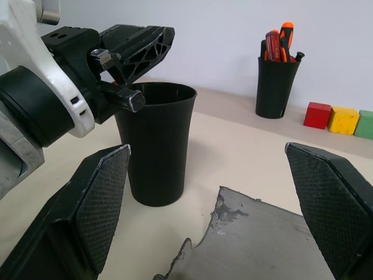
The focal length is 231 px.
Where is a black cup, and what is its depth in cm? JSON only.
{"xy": [154, 148], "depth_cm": 20.5}
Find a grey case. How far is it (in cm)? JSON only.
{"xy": [262, 244], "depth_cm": 19.6}
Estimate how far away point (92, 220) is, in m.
0.064
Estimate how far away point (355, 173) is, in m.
0.067
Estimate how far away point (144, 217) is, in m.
0.229
